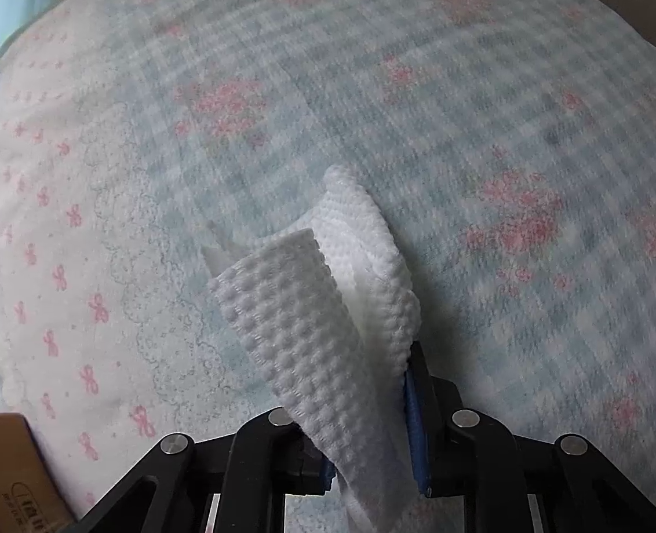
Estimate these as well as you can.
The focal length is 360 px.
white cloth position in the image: (317,335)
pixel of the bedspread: (433,109)
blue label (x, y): not visible
